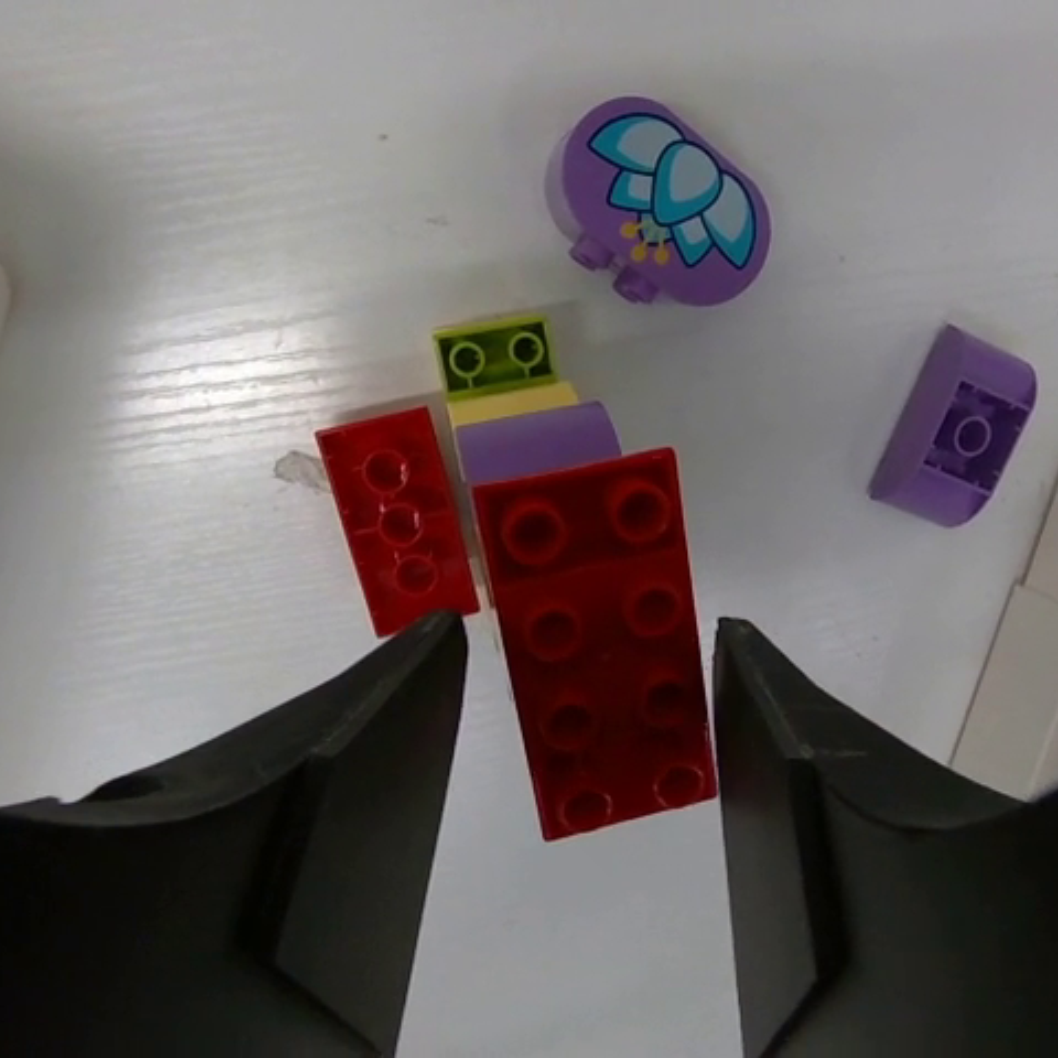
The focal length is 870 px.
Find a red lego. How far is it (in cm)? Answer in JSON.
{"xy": [384, 463], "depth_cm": 24.6}
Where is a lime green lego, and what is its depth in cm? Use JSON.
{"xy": [503, 353], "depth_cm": 24.5}
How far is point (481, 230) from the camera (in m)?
0.253
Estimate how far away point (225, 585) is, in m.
0.265
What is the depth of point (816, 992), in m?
0.069
